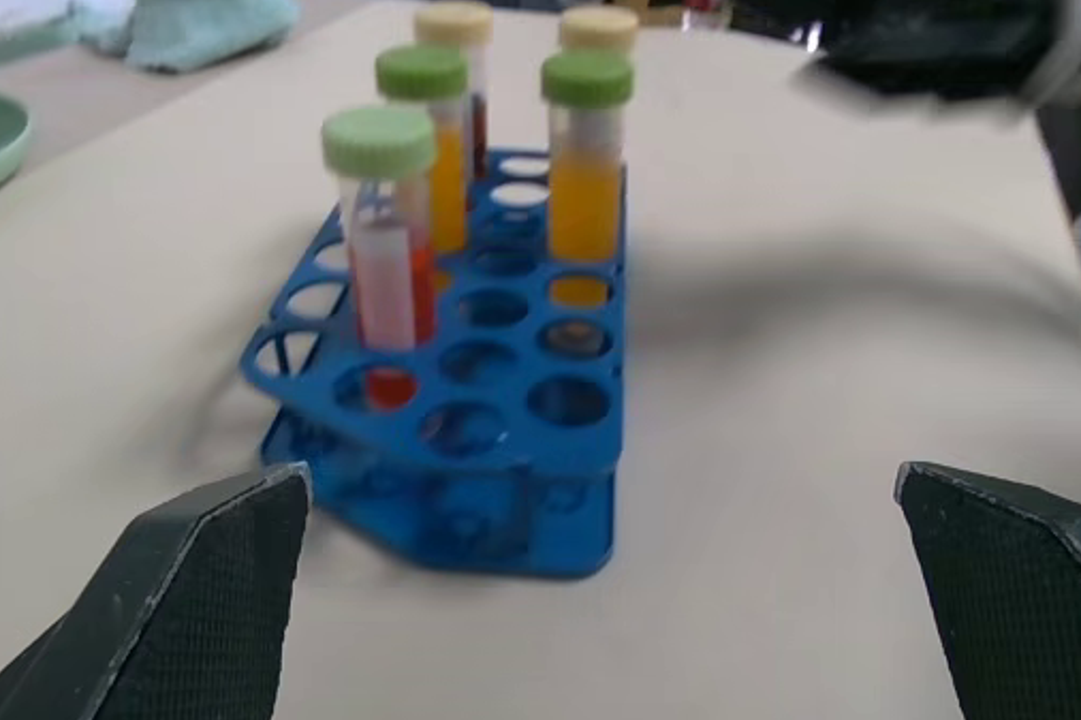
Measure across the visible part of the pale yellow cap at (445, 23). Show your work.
Real span ~ 3.3 cm
Endpoints: (415, 23), (492, 23)
Span in pixels = 492 - 415 = 77 px
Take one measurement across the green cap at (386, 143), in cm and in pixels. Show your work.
Real span ~ 3.2 cm
Endpoints: (323, 143), (434, 143)
Span in pixels = 434 - 323 = 111 px
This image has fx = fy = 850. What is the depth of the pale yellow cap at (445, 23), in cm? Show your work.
Distance = focal length * real span / span in pixels = 850 * 3.3 / 77 = 36.4 cm
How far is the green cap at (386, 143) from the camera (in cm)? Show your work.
Distance = focal length * real span / span in pixels = 850 * 3.2 / 111 = 24.5 cm
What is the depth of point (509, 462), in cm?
24.2
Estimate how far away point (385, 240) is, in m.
0.261
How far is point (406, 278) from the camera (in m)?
0.270
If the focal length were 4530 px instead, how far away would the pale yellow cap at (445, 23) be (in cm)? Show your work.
Distance = focal length * real span / span in pixels = 4530 * 3.3 / 77 = 194.1 cm
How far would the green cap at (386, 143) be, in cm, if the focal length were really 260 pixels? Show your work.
Distance = focal length * real span / span in pixels = 260 * 3.2 / 111 = 7.5 cm
